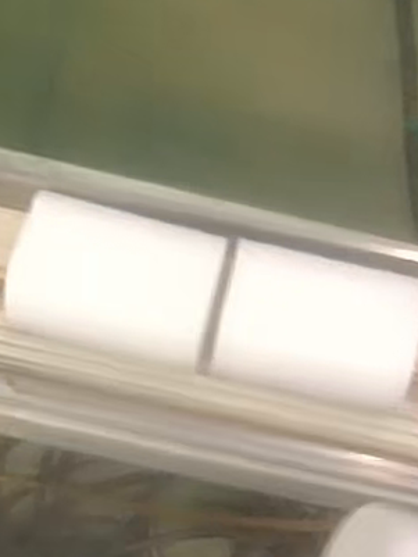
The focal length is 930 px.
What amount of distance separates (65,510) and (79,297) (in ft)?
3.418

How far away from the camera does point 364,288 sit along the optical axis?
1.988 feet

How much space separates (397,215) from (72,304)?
1.179 metres

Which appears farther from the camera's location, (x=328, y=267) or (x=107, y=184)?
(x=107, y=184)

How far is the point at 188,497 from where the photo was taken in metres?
1.592

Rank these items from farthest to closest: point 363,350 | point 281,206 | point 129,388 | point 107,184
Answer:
point 281,206 > point 107,184 > point 129,388 > point 363,350

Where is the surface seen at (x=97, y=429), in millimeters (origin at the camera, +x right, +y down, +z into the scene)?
(-80, 110, 676)

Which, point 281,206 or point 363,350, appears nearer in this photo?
point 363,350

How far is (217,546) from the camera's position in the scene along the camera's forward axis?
156.6 centimetres

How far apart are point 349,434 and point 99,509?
102.4 cm

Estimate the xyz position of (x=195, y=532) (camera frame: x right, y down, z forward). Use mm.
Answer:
(-25, 436, 1578)

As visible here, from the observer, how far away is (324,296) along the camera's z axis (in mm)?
616

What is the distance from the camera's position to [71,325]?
63.9 centimetres

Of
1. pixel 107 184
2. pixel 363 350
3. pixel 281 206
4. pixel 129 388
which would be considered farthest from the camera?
pixel 281 206

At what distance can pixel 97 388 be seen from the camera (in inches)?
26.30

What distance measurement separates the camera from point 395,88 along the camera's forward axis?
179.3 cm

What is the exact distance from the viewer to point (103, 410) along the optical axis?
672 millimetres

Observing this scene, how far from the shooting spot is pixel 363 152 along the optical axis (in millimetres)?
1736

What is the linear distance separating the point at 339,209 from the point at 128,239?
43.34 inches

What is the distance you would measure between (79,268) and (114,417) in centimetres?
11.4

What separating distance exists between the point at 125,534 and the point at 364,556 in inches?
49.04

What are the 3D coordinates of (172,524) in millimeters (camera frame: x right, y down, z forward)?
(-63, 422, 1583)
